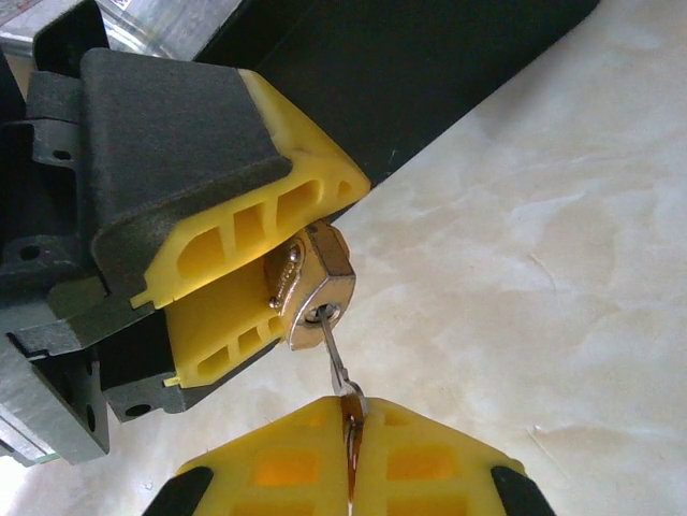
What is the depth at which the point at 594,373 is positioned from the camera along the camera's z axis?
10.3 cm

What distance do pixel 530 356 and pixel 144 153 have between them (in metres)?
0.106

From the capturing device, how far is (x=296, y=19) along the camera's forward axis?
0.111m

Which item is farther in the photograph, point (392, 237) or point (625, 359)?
point (392, 237)

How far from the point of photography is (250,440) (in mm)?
72

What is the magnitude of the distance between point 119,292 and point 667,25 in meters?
0.162

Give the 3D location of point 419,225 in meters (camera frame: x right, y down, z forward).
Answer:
(0.027, -0.012, 0.157)

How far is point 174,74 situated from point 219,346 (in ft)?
0.214

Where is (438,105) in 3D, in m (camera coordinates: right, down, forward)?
(0.034, -0.055, 0.152)

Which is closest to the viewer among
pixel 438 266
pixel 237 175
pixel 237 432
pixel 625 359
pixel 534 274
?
pixel 237 175

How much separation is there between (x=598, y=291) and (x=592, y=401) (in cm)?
2.8

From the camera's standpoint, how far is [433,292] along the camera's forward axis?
142 millimetres

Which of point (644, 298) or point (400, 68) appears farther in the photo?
point (400, 68)

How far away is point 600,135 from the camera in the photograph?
124 mm

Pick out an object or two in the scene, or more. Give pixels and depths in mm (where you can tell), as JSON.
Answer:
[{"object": "key", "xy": [335, 362]}, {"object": "padlock", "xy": [319, 282], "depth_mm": 93}]

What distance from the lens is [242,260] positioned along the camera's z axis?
9.2 centimetres

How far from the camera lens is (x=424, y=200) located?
159 millimetres

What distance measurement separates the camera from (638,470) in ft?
0.300
